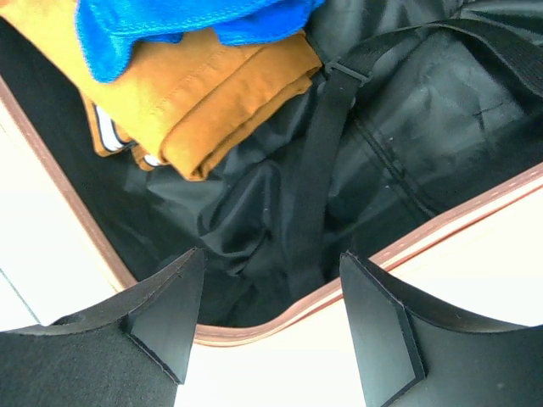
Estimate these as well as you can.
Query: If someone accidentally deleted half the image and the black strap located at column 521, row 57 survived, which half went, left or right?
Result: Left
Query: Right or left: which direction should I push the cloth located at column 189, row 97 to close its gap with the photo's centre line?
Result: Right
